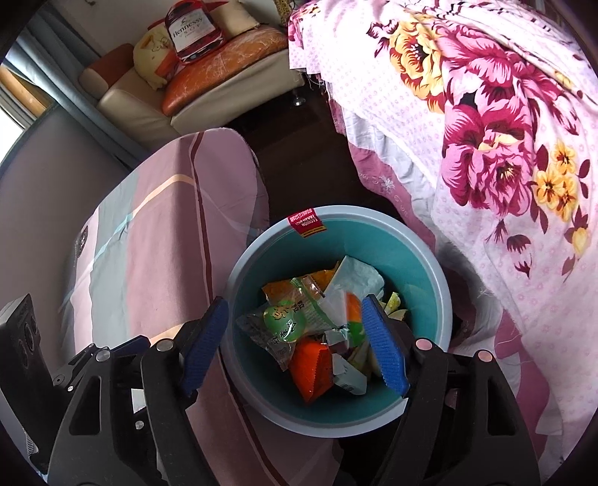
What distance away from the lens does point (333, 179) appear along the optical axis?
84.4 centimetres

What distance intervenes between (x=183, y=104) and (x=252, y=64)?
34.9cm

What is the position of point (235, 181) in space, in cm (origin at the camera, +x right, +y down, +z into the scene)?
(-11.8, -11.7, 43.1)

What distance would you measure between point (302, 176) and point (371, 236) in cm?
70.4

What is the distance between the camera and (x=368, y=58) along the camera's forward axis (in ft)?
0.71

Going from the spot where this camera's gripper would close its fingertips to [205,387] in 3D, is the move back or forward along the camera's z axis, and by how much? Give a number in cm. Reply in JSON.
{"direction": "forward", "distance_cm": 3.4}

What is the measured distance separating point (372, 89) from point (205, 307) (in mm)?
339

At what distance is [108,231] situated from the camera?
1.057 ft

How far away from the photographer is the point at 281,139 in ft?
3.35

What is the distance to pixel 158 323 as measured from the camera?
0.20 m

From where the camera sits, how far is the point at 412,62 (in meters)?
0.16

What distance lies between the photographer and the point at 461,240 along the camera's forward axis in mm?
203

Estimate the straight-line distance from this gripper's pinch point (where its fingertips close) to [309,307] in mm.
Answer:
126

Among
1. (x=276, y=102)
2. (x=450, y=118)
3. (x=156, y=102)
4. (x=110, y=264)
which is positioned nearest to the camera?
(x=450, y=118)

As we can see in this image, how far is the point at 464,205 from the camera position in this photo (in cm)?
17.6

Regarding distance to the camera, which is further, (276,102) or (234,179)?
(276,102)

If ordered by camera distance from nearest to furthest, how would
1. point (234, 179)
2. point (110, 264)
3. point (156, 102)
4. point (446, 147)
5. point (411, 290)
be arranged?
point (446, 147)
point (411, 290)
point (110, 264)
point (234, 179)
point (156, 102)

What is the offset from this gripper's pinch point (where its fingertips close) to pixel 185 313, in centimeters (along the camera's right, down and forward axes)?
(-10.7, 3.3, 6.6)

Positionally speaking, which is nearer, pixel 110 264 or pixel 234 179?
pixel 110 264

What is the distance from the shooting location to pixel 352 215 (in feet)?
0.77

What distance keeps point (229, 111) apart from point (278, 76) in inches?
10.94

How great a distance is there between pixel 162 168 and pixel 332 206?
276 millimetres

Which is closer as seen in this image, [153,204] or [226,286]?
[226,286]

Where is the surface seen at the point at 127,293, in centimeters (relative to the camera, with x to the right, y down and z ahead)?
(-21.6, 6.7, 23.3)

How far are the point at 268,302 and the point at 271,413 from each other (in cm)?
13.0

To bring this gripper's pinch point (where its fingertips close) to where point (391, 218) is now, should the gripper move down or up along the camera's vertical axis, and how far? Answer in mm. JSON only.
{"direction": "up", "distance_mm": 60}

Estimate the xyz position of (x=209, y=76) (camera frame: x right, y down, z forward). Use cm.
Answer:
(-36.7, -70.6, 74.8)
